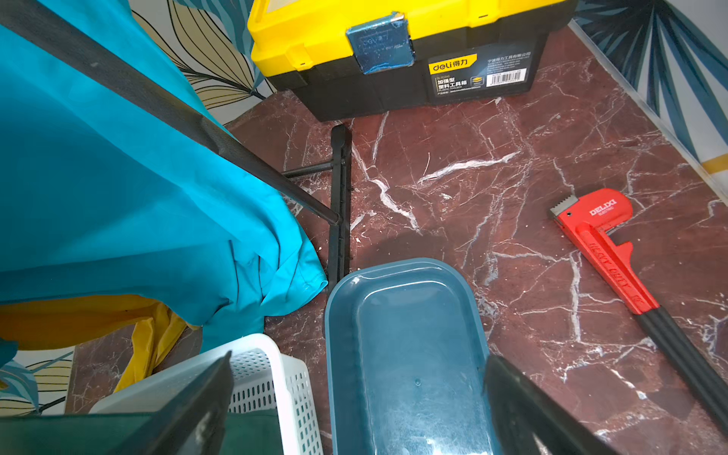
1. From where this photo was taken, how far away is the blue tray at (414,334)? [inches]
12.3
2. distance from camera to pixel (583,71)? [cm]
32.1
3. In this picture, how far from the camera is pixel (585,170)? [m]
0.293
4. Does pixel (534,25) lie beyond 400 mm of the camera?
No.
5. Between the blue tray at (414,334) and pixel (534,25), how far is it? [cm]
32.8
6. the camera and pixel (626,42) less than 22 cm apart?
No.
